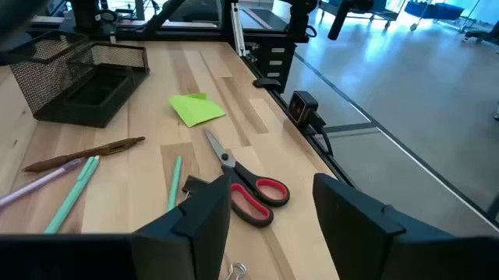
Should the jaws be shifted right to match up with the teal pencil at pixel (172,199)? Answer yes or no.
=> no
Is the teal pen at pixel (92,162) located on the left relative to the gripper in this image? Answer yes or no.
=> yes
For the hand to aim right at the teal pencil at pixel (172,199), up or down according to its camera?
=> down
